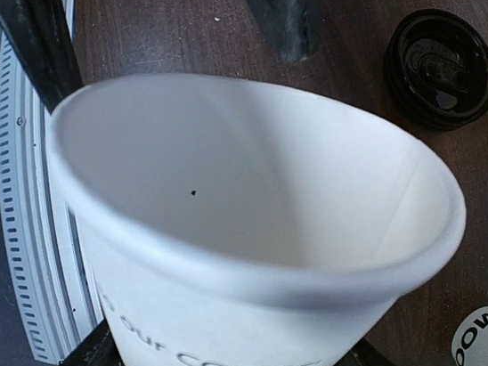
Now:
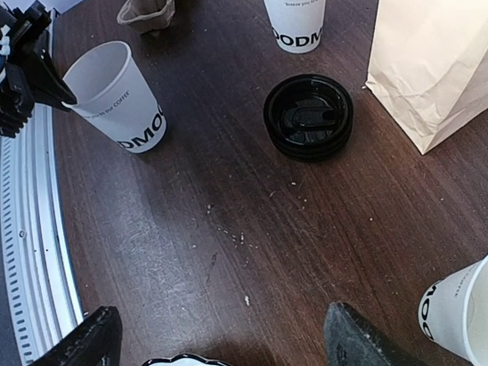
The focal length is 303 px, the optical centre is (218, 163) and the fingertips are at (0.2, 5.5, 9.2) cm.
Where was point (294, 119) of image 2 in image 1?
[420, 63]
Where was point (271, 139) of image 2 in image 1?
[384, 75]
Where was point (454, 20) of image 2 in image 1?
out of view
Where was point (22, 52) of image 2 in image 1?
out of view
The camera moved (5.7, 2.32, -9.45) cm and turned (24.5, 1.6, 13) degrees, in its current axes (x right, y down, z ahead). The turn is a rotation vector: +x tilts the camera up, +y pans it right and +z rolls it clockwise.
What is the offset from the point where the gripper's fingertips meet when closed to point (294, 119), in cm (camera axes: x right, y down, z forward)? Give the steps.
Same point in image 1: (420, 63)
Lens distortion: too large to triangulate
Depth by eye ≈ 30.0 cm
Right of the camera ≈ 7.8 cm
Down from the camera ≈ -4.4 cm
From the fingertips = (right, down, depth) - fingertips = (7.8, -4.4, 30.0) - (0.2, 5.5, 9.2) = (7.6, -9.9, 20.8) cm
Between the fingers? no
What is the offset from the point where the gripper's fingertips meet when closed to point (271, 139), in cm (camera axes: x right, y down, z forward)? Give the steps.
Same point in image 1: (384, 75)
Lens distortion: too large to triangulate
Depth by eye ≈ 30.4 cm
Right of the camera = (x - centre x) · depth / focal length = (271 - 218) · 30.4 / 303 = 5.3 cm
Down from the camera = (y - centre y) · depth / focal length = (139 - 163) · 30.4 / 303 = -2.4 cm
From the fingertips = (right, down, depth) - fingertips = (5.3, -2.4, 30.4) - (0.2, 5.5, 9.2) = (5.1, -7.9, 21.2) cm
Between the fingers? no
